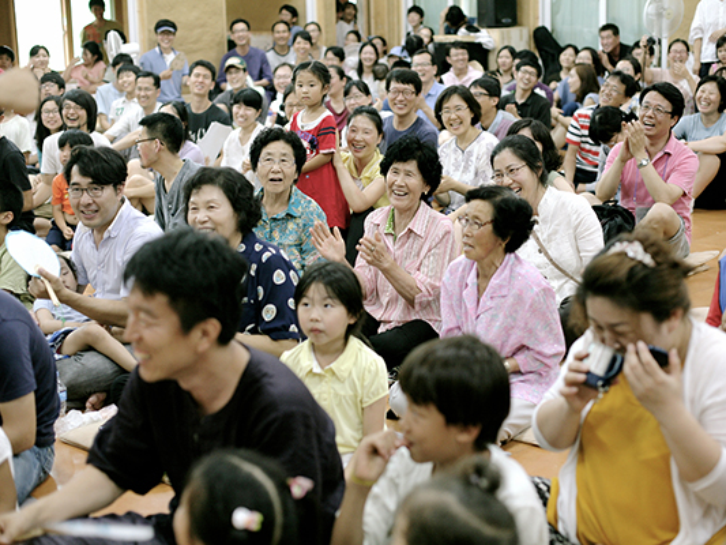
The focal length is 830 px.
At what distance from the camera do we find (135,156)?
6.53 metres

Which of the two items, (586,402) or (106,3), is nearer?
(586,402)

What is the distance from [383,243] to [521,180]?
2.19 feet

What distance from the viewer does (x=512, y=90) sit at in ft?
29.9

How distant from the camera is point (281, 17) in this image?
456 inches

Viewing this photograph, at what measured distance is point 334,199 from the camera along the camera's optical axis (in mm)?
4647

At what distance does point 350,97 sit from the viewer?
6.43 metres

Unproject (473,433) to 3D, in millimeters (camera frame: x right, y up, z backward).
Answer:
(224, -327, -1677)

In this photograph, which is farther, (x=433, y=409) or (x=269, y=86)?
(x=269, y=86)

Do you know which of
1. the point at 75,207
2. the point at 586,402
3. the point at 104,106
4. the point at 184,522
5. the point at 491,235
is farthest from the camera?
the point at 104,106

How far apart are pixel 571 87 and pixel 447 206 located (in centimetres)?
339

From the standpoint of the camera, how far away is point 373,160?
476 cm

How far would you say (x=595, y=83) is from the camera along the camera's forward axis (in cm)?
783

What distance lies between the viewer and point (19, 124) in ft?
22.9

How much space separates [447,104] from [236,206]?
225 centimetres

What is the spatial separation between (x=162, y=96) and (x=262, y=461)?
27.3ft

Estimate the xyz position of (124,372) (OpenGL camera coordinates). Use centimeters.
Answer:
(-102, -43, -355)

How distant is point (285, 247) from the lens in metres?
3.85

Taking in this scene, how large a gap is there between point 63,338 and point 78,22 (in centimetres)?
917

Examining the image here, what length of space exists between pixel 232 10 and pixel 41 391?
11044 millimetres

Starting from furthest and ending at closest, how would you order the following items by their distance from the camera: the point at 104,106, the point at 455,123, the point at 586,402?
the point at 104,106, the point at 455,123, the point at 586,402

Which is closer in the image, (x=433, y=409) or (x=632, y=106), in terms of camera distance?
(x=433, y=409)

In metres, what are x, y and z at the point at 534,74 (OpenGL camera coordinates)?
(1.52, 1.76, -7.33)
